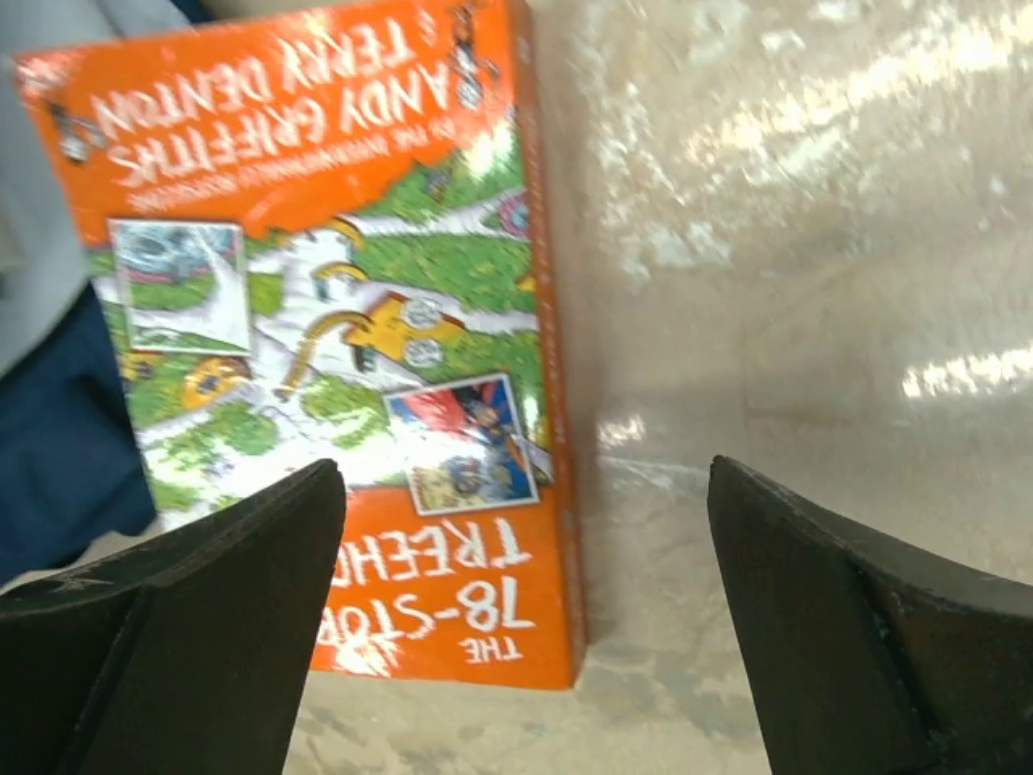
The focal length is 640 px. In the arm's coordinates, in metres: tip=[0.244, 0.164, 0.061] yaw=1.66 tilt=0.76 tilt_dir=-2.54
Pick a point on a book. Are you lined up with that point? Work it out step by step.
Book: at (307, 192)
Where the gripper would land if lowered straight down: (592, 417)
Offset right in the image ≈ -0.070 m
Offset up in the image ≈ 0.067 m
Image right, in the arm's axes = (cos(yaw), sin(yaw)) = (cos(1.66), sin(1.66)) = (-0.089, 0.996)
Image up, in the arm's axes = (-sin(yaw), cos(yaw)) = (-0.996, -0.089)
Move = offset right · image right + offset up · image up = -0.070 · (-0.089, 0.996) + 0.067 · (-0.996, -0.089) = (-0.061, -0.076) m
Goal = tip + move = (0.244, 0.164) + (-0.061, -0.076) = (0.183, 0.088) m
Distance to move = √((-0.061)² + (-0.076)²) = 0.097 m
Lined up (within 0.02 m)? 0.097 ≥ 0.02, so no
